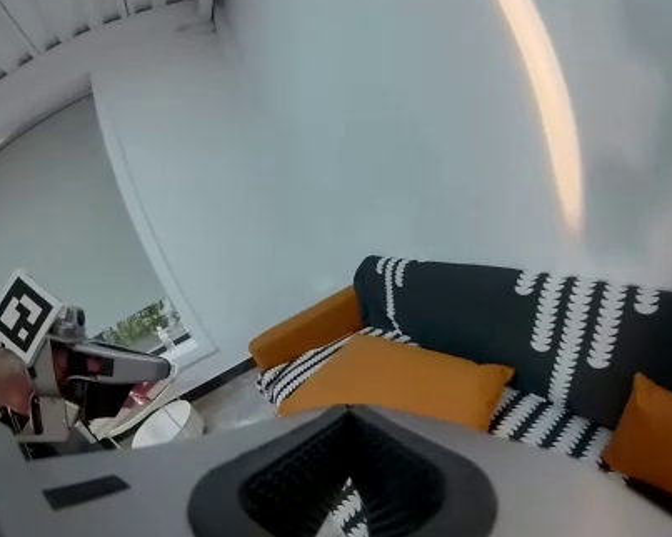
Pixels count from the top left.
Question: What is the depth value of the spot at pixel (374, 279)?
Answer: 103.9 cm

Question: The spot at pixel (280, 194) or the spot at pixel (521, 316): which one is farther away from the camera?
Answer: the spot at pixel (280, 194)

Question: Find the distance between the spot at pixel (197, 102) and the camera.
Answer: 148.2 cm

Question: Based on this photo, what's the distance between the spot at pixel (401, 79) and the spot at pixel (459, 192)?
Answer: 34.7 cm

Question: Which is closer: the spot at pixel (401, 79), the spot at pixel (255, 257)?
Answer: the spot at pixel (401, 79)

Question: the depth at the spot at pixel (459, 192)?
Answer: 59.9 cm

